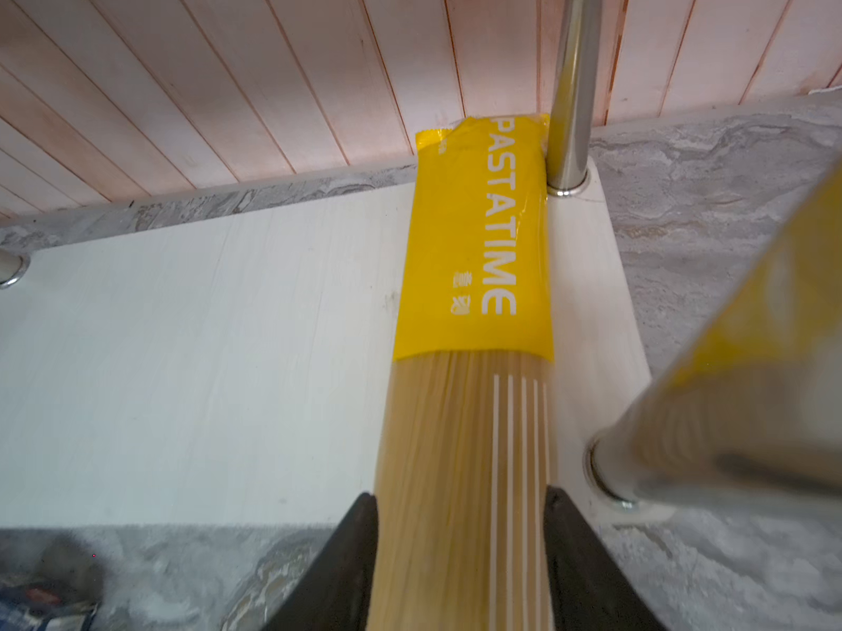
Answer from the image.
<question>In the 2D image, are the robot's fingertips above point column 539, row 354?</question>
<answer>No.</answer>
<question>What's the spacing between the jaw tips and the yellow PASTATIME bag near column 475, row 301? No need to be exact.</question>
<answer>9 centimetres.</answer>
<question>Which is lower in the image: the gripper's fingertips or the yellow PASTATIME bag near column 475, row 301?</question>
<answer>The gripper's fingertips.</answer>
